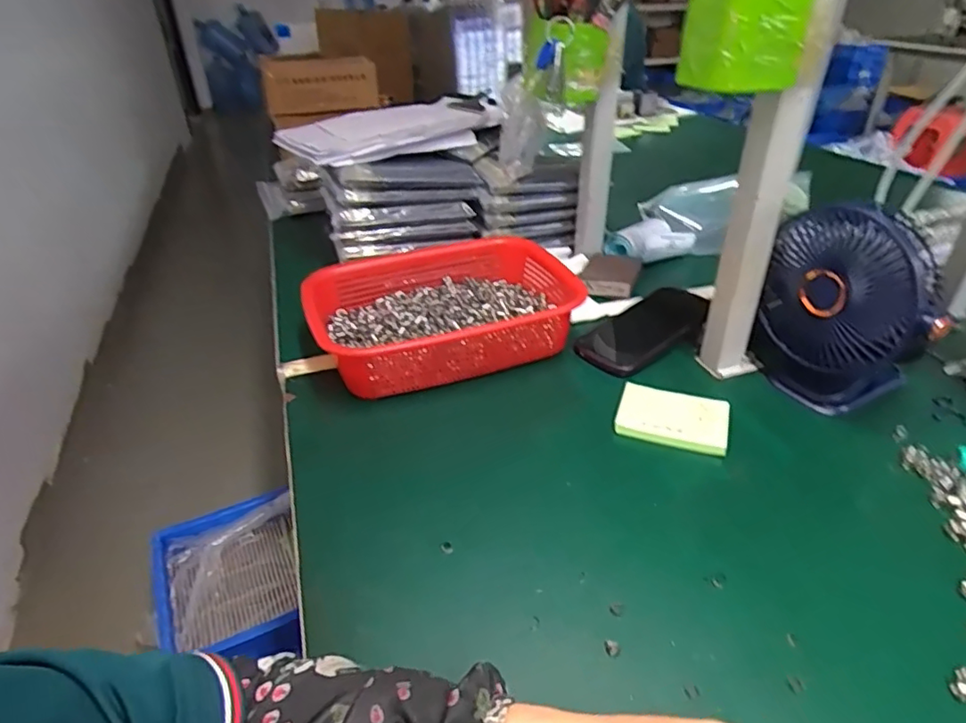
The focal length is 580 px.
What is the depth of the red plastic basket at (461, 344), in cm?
65.2
